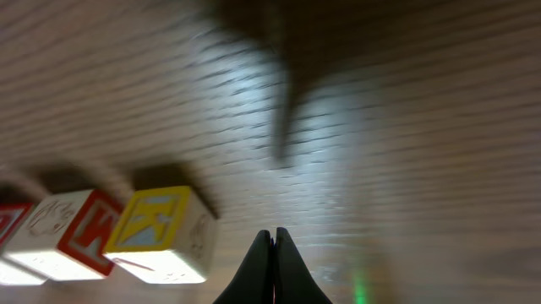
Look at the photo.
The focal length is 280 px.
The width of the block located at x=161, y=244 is 4 centimetres.
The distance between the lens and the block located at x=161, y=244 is 10 centimetres.
